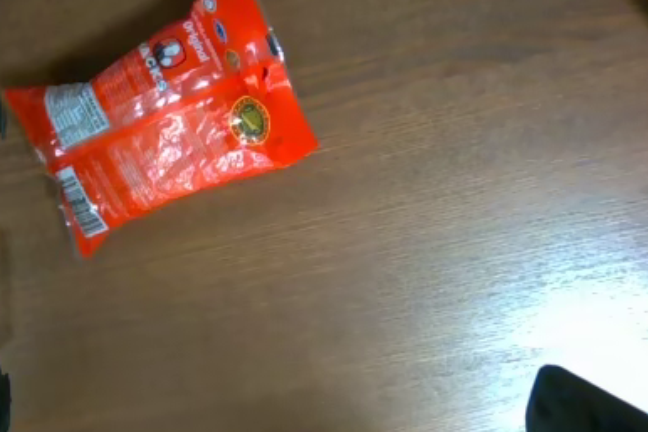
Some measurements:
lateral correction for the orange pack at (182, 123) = Left
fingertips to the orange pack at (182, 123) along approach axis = 0.229 m
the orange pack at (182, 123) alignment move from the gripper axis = Left by 0.049 m / down by 0.023 m
